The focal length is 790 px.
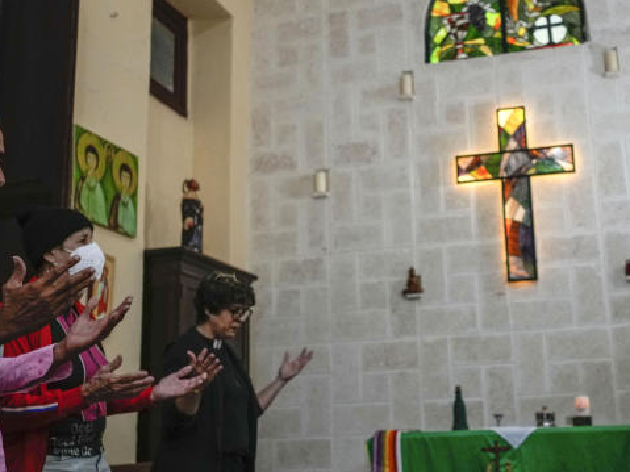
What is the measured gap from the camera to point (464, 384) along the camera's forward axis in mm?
5506

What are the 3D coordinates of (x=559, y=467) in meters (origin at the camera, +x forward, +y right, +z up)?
(3.91, 1.25, -1.19)

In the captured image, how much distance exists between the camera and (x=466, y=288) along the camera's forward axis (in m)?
5.67

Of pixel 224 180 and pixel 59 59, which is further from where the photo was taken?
pixel 224 180

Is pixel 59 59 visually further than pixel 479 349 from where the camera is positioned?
No

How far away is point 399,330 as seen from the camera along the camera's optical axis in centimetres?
576

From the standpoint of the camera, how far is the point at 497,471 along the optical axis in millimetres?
3966

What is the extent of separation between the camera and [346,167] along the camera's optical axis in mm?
6220

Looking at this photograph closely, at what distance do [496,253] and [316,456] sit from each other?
1970mm

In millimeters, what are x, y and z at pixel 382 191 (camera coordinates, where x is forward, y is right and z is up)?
(6066, 522, 343)

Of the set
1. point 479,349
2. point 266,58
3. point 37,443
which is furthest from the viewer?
point 266,58

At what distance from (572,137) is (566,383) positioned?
1799 mm

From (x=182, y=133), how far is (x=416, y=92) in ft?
6.11

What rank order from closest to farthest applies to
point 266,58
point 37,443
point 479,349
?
1. point 37,443
2. point 479,349
3. point 266,58

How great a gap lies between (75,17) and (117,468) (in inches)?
85.2

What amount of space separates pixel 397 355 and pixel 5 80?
3.08m

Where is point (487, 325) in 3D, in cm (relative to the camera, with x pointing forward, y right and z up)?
(556, 124, -64)

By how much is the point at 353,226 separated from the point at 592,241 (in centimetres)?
181

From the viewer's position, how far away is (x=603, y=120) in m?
5.57

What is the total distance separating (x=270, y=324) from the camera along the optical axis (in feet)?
20.2

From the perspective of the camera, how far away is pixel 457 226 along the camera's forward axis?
19.0ft

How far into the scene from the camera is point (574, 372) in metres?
5.26

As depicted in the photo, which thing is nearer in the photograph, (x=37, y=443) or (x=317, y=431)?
(x=37, y=443)
